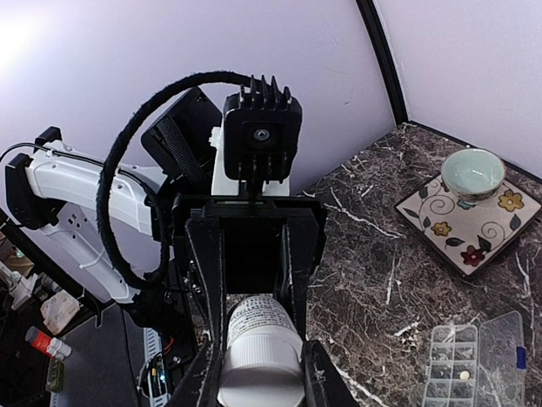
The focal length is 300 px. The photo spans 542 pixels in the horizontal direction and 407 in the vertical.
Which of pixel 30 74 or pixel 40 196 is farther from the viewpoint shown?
pixel 30 74

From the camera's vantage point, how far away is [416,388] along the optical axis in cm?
30.4

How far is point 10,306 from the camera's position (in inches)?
35.33

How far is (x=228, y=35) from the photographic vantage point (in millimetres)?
550

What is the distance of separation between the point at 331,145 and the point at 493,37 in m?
0.477

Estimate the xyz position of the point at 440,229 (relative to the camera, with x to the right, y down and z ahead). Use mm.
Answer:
(290, 44, 452)

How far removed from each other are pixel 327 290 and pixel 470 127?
483 millimetres

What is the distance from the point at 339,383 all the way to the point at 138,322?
20.38 inches

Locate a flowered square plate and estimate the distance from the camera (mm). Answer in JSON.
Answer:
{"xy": [504, 222], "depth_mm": 392}

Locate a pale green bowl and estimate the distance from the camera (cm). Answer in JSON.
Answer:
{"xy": [472, 170], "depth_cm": 45.7}

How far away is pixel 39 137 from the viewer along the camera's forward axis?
299 millimetres

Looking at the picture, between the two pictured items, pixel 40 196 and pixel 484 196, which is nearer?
pixel 40 196

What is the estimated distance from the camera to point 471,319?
0.331 m

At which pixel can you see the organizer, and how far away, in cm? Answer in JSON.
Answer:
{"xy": [469, 369], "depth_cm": 28.4}

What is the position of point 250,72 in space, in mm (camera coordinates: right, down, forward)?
(-44, -282, 602)

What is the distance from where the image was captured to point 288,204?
0.197 meters

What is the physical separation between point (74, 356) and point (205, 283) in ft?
2.518

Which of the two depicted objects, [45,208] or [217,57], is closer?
[45,208]

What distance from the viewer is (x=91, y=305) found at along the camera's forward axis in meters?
0.682

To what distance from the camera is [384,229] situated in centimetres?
52.2
